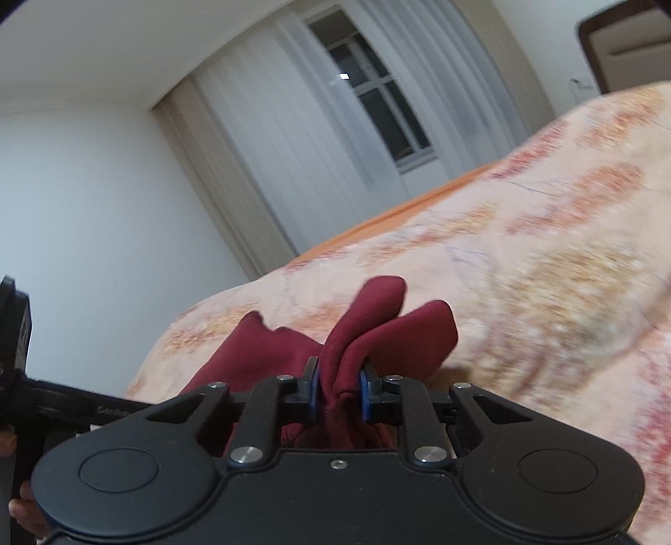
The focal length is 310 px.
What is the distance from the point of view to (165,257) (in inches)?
78.96

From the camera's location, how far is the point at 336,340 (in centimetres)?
13.6

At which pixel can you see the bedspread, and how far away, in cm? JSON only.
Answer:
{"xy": [565, 273], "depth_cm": 25.3}

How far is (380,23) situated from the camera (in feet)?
6.234

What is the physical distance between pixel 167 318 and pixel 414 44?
281.3 centimetres

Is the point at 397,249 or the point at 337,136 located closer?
the point at 397,249

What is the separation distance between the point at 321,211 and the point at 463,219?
7.241 feet

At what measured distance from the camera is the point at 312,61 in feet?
6.957

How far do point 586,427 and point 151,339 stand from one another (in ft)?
6.555

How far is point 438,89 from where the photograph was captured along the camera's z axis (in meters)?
2.095

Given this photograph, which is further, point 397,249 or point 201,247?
point 201,247

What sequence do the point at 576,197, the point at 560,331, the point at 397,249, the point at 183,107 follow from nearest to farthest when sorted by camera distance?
the point at 560,331 → the point at 576,197 → the point at 397,249 → the point at 183,107

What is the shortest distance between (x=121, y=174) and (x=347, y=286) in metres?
2.217

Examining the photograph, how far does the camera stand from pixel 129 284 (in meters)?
1.631

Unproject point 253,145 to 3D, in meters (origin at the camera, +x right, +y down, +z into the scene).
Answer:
(-0.755, -1.265, 2.481)

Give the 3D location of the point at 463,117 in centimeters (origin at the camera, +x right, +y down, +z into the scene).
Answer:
(101.9, -141.4, 216.1)

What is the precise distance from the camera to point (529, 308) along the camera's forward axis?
10.03 inches

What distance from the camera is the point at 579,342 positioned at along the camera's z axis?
0.195 metres
